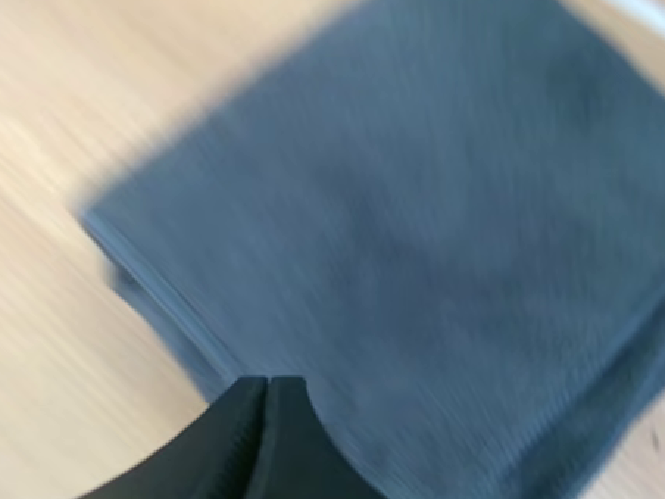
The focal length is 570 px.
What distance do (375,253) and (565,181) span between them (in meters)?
0.072

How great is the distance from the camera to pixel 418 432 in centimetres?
16.6

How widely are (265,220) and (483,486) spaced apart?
102 mm

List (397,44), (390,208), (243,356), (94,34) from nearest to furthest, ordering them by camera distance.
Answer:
(243,356)
(390,208)
(397,44)
(94,34)

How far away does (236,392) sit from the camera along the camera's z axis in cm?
10.9

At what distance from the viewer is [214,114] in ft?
0.638

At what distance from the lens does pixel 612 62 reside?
0.214 m

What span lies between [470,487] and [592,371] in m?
0.052

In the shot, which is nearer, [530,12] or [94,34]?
[530,12]

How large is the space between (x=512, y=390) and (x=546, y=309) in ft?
0.093

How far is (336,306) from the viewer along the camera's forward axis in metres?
0.175

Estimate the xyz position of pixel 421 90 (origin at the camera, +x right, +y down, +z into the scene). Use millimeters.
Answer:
(32, -57, 204)

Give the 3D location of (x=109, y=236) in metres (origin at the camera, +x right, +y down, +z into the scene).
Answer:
(-0.068, -0.004, 0.175)

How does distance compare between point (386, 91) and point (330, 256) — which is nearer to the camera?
point (330, 256)

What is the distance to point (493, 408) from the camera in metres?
0.168

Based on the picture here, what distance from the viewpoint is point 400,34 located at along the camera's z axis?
213 mm

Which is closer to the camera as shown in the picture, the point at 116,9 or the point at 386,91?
the point at 386,91

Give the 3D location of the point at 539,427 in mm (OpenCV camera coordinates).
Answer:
(61, 53, 168)

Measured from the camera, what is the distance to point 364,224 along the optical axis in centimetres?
18.5

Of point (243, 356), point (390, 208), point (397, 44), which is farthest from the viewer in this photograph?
point (397, 44)

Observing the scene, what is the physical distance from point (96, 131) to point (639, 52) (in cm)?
23.5

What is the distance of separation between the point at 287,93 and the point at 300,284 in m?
0.070

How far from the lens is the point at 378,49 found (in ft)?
0.688
